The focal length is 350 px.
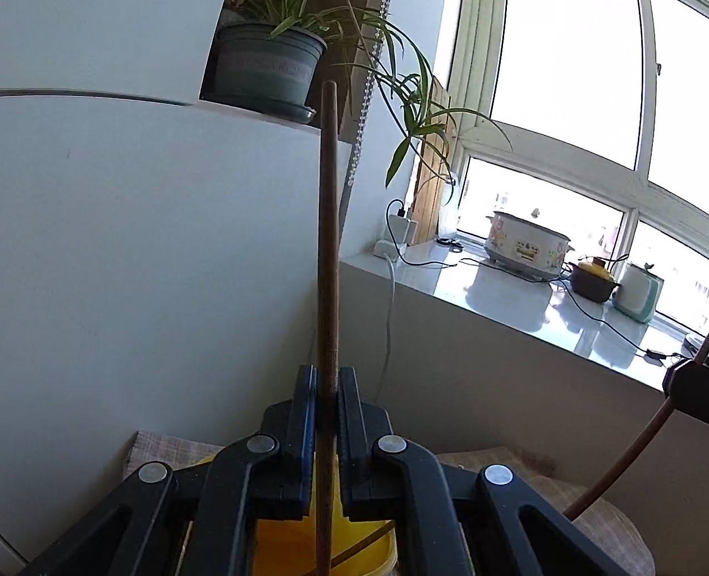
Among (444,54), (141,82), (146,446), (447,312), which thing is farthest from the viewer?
(444,54)

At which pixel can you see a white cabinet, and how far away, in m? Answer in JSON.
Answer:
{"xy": [97, 248], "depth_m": 0.228}

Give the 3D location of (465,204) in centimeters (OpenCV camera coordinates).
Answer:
(42.2, -31.5, 123.9)

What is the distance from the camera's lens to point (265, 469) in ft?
0.24

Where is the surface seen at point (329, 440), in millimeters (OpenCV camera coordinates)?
(-7, 48, 101)

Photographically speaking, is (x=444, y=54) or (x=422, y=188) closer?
(x=422, y=188)

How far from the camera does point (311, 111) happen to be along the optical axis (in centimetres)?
41.4

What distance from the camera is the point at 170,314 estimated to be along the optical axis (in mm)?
329

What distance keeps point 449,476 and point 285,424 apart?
0.155 ft

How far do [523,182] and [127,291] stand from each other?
125.0 centimetres

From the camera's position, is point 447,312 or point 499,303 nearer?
point 447,312

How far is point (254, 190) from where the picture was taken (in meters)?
0.38

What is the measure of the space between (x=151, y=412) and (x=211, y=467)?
1.174 ft

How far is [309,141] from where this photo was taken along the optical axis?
43.3cm

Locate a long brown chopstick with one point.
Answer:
[328, 226]

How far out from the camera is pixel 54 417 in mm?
218

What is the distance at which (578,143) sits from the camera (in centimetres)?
96.7

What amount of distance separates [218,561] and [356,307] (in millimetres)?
559

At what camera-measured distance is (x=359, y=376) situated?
623mm
